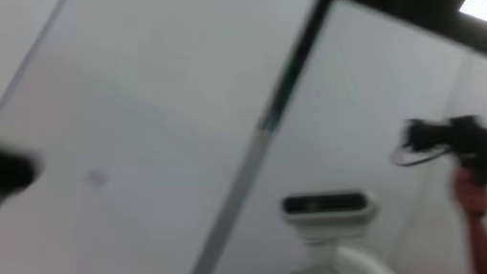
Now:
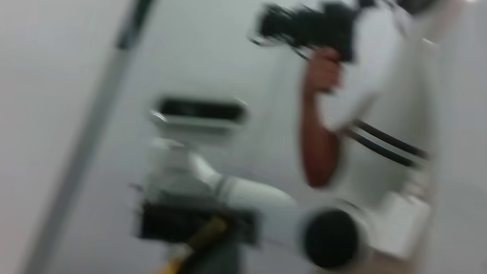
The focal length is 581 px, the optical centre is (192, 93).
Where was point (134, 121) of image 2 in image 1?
[272, 202]
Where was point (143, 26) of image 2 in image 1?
[285, 109]
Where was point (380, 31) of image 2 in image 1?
out of view
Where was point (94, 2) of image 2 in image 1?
[244, 81]
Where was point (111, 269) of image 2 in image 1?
out of view
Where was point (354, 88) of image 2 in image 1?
out of view
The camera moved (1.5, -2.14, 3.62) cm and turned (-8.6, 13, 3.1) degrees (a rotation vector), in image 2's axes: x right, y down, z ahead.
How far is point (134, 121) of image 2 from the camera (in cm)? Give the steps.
In image 1: (272, 202)
Lens distortion: small
Corrected for the turn = (272, 202) rotated by (8.6, -13, -3.1) degrees = (142, 112)
Parallax in y = 112 - 121 = -9 px, too small to triangulate
Depth ≈ 143.0 cm
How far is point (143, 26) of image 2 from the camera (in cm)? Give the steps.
In image 1: (285, 109)
Lens distortion: small
Corrected for the turn = (285, 109) rotated by (8.6, -13, -3.1) degrees = (151, 20)
Parallax in x = 151 - 143 = 8 px, too small to triangulate
Depth ≈ 146.8 cm
